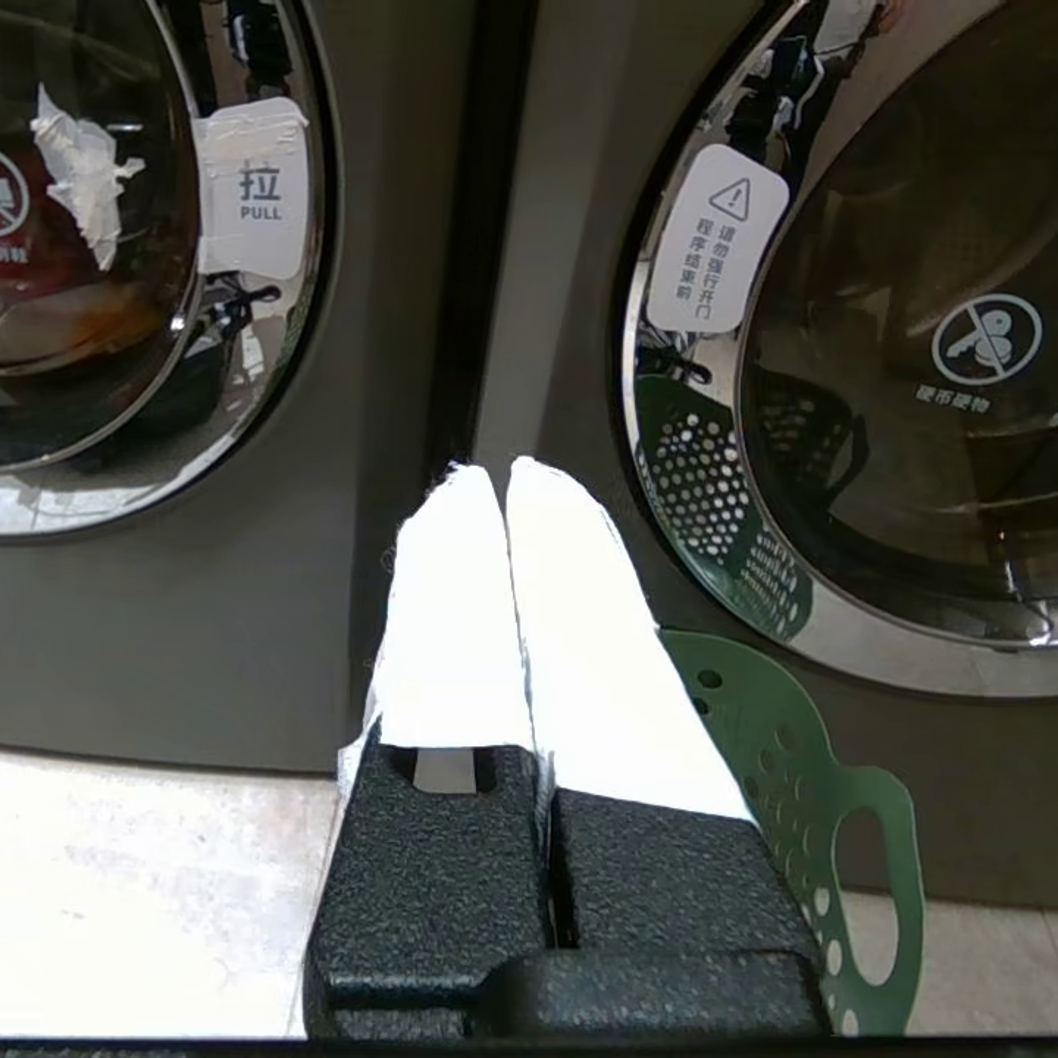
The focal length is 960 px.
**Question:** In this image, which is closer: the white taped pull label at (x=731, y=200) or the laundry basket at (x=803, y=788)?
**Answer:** The white taped pull label.

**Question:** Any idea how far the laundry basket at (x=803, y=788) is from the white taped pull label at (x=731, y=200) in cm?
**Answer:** 38.9cm.

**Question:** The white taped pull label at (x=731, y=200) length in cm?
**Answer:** 9.3cm.

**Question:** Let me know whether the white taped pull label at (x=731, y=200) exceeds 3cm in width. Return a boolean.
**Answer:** True

